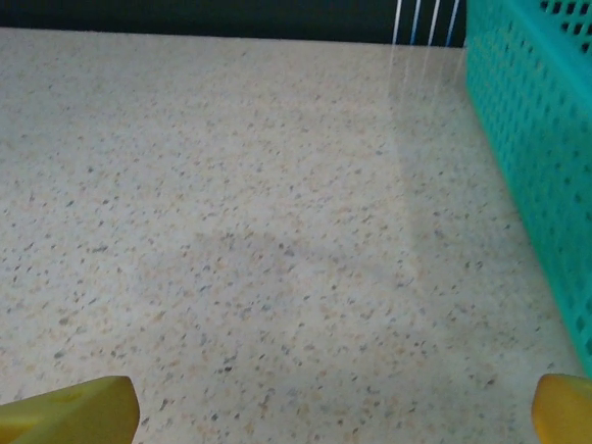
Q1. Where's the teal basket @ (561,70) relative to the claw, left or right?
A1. Right.

